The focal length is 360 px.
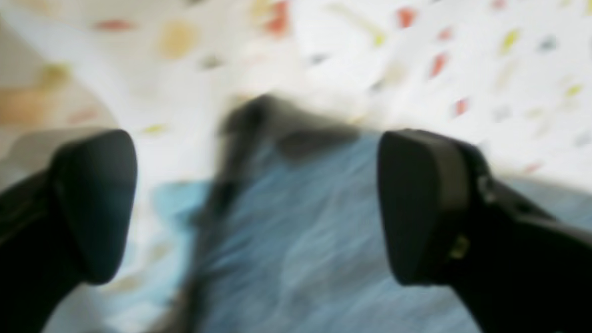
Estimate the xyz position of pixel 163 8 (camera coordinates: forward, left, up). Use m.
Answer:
(0.118, 0.044, 0.053)

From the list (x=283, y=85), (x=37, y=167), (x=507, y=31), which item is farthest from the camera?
(x=507, y=31)

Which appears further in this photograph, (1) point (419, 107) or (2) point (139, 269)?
(1) point (419, 107)

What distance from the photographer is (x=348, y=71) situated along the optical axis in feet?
0.487

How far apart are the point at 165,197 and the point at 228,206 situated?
2.4 centimetres

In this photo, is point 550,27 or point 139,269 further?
point 550,27

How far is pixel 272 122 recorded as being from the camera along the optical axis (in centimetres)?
14.0

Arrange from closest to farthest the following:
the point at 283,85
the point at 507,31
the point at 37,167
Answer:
the point at 37,167 < the point at 283,85 < the point at 507,31

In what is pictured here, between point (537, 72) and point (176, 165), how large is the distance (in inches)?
6.89

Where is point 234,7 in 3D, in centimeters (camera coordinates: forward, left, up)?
(12.7, 2.2, 5.6)

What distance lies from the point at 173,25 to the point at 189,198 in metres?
0.061

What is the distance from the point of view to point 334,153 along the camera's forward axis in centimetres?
15.2

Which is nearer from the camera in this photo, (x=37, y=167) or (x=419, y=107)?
(x=37, y=167)

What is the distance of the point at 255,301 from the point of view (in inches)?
5.90

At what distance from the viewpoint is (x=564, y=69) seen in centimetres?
19.2

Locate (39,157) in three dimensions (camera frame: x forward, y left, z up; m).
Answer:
(0.111, 0.083, 0.003)

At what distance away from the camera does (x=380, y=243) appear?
16.9cm

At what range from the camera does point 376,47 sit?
15.1cm

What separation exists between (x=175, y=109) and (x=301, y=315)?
4.06 inches

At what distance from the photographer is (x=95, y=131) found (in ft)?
0.381

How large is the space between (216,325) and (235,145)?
7.5 centimetres

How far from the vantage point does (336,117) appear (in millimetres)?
150

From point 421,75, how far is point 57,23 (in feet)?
0.454
